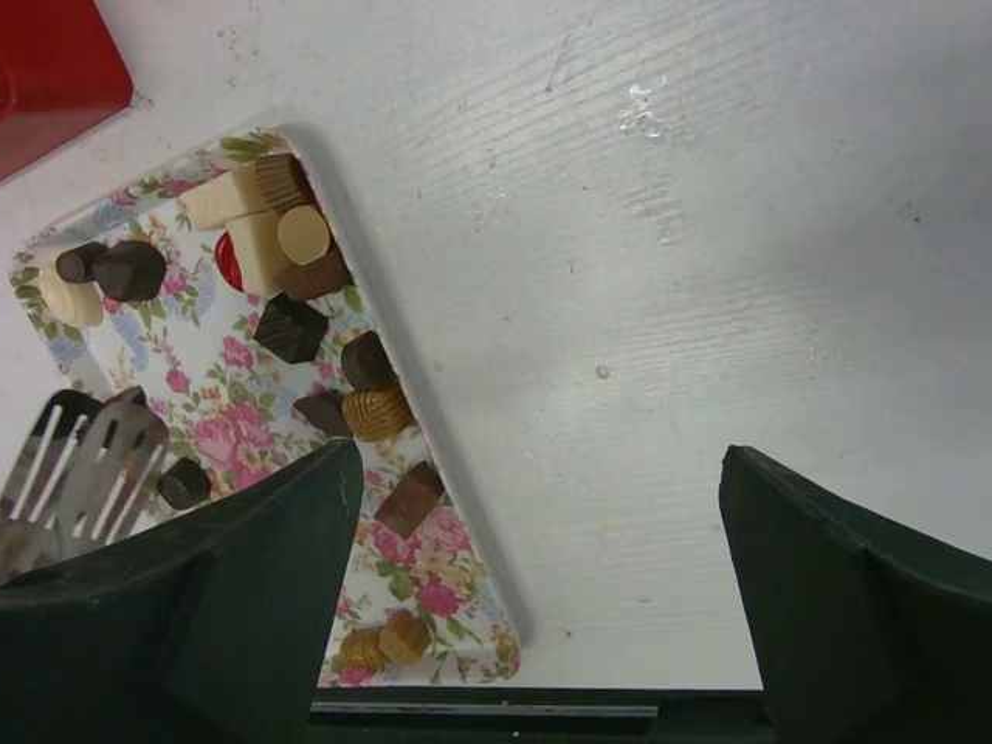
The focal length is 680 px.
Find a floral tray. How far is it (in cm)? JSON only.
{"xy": [172, 344], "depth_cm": 35.6}
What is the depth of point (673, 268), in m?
0.261
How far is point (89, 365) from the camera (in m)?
0.380
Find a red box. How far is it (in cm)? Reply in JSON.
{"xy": [39, 47], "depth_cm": 26.9}
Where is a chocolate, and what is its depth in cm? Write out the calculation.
Position in the image: (290, 326)
Edges: (262, 316), (320, 345)
Size in pixels = sqrt((320 - 262)^2 + (345 - 316)^2) = 65 px
True size: about 2.9 cm
Distance = focal length * true size / size in pixels = 680 * 2.9 / 65 = 30.3 cm
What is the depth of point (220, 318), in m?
0.338
